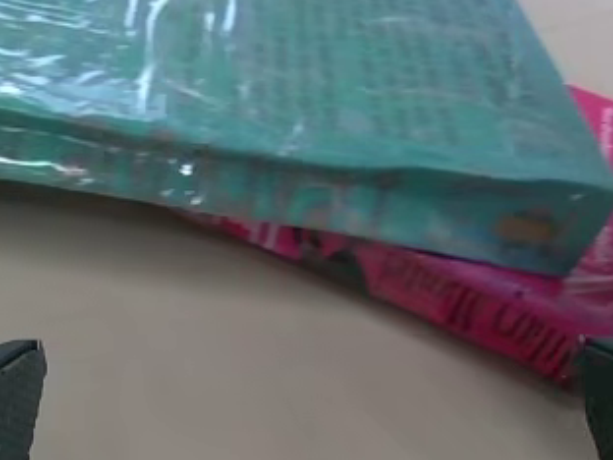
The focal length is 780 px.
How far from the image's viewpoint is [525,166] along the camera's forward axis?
0.654ft

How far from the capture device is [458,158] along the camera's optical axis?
19.6cm

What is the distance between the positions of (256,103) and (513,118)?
72 millimetres

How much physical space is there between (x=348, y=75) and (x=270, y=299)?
0.066m

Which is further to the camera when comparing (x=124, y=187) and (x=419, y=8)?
(x=419, y=8)

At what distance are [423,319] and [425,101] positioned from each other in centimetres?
5.9

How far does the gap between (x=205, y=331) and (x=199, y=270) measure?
0.072 feet

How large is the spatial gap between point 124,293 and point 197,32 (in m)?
0.077

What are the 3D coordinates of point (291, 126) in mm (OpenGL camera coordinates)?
(-4, 24, -190)

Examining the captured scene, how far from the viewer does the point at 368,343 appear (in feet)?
0.643

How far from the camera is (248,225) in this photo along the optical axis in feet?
0.668

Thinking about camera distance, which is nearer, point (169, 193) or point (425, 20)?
point (169, 193)

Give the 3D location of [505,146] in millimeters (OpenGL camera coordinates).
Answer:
(50, 21, -206)

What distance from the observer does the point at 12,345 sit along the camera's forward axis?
9.4 centimetres

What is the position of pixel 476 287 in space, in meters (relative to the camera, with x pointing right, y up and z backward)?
(0.043, -0.015, -0.200)

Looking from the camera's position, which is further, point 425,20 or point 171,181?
point 425,20

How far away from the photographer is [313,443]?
165 millimetres

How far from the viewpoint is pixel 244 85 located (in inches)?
7.87

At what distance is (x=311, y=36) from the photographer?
231 mm

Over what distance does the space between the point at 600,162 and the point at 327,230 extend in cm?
7.3

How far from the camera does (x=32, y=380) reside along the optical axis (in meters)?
0.095
